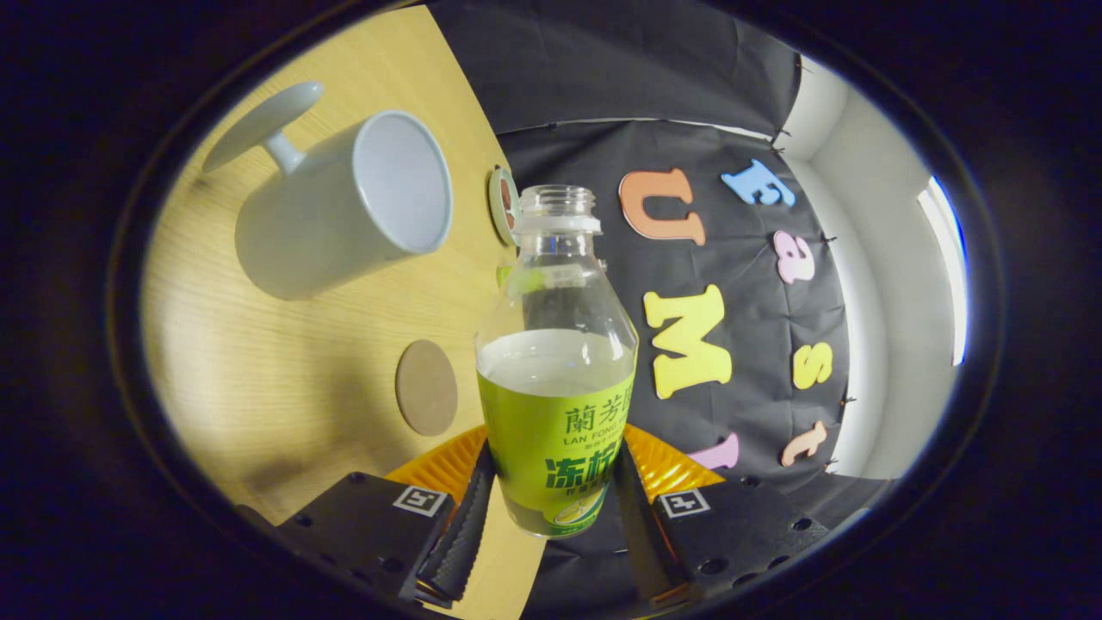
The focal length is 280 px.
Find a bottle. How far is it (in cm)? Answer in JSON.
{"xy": [556, 341], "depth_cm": 8.8}
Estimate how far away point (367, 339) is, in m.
0.19
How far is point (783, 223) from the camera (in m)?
0.79
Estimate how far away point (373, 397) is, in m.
0.18
